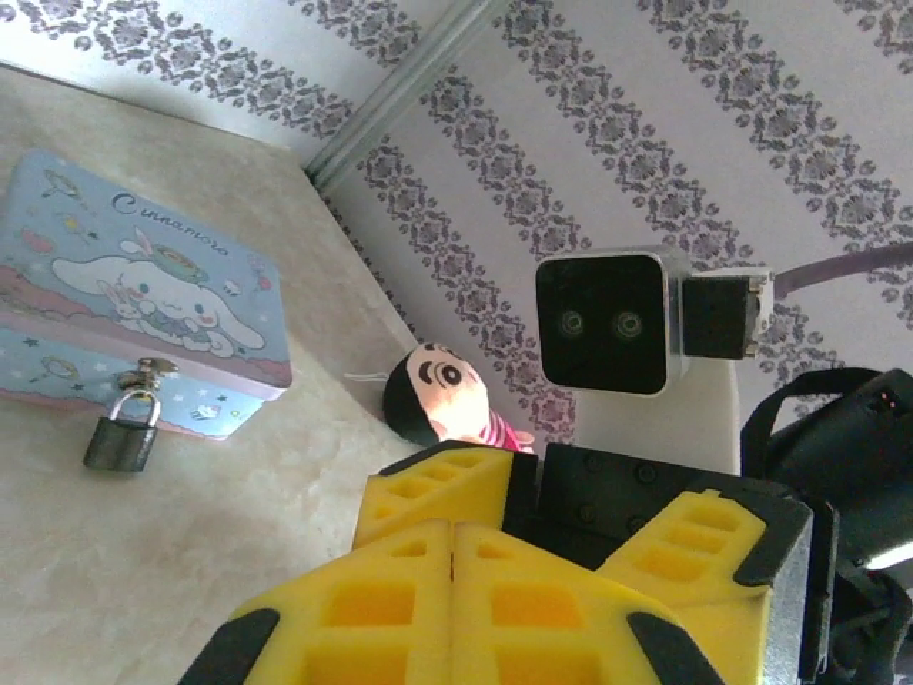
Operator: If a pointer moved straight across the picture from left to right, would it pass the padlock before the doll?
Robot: Yes
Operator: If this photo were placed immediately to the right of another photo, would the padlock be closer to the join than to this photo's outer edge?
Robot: Yes
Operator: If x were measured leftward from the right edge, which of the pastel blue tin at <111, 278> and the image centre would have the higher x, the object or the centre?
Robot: The object
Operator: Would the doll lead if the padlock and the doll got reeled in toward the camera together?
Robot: No
